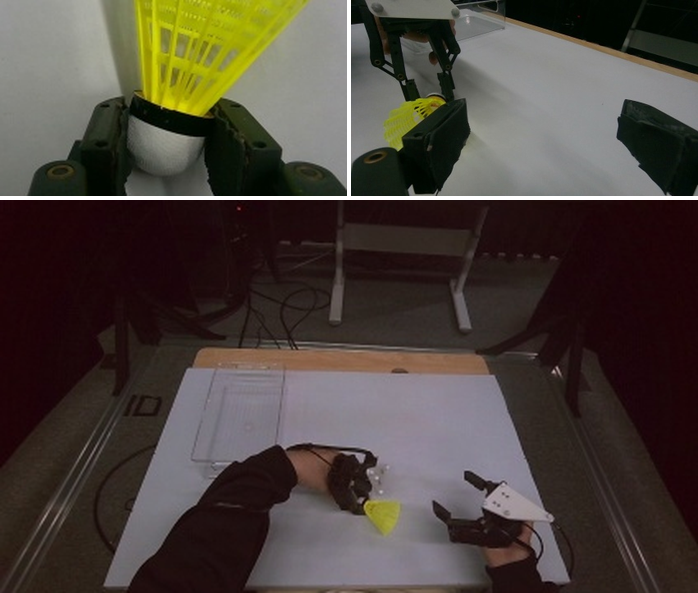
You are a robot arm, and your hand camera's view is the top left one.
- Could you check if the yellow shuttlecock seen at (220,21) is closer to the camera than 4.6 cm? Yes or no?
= No
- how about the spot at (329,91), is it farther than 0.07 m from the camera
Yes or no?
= Yes
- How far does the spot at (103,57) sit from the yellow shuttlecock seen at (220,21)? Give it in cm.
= 5.2
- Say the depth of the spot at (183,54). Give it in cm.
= 8.2
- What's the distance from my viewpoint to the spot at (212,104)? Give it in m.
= 0.087
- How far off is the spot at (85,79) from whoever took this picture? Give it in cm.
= 11.3
